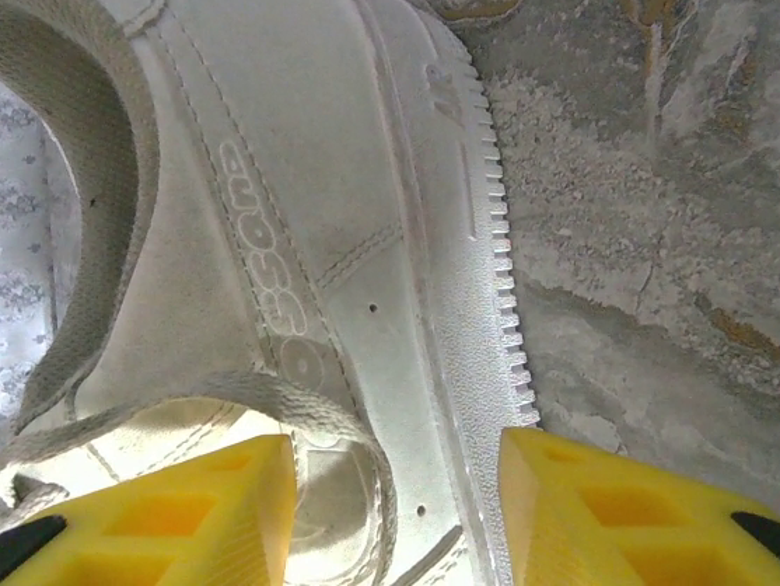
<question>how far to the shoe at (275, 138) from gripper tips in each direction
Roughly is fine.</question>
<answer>1 inch to the left, 2 inches up, 1 inch forward</answer>
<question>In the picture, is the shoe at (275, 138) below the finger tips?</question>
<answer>no</answer>
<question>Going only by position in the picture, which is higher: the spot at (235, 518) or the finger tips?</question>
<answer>the finger tips</answer>
